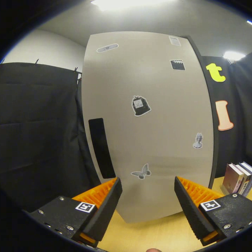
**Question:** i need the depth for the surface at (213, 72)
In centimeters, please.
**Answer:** It's about 75.4 centimeters away.

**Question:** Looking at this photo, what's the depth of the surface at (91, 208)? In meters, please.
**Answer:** Close to 0.071 meters.

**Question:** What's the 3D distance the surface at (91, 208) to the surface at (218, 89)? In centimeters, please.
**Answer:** They're about 118.1 centimeters apart.

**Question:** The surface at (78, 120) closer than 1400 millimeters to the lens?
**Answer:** Yep.

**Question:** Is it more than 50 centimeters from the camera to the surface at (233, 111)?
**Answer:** Yep.

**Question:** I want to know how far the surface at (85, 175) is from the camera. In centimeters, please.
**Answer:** The surface at (85, 175) sits about 98.7 centimeters away.

